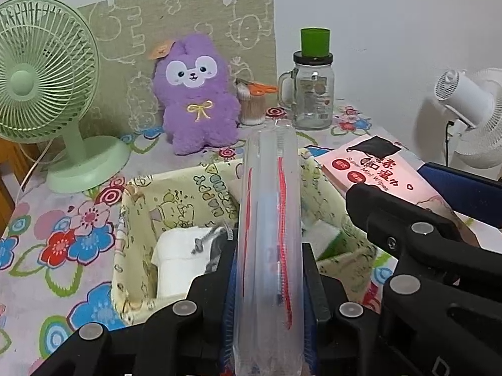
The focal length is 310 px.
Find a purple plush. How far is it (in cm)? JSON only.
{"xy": [200, 116], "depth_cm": 50.1}
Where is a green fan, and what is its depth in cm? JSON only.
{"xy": [31, 59], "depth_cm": 28.6}
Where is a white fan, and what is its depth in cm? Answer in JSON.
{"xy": [489, 102], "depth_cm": 62.0}
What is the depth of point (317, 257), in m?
0.231
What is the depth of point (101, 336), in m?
0.064
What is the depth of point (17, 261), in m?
0.313
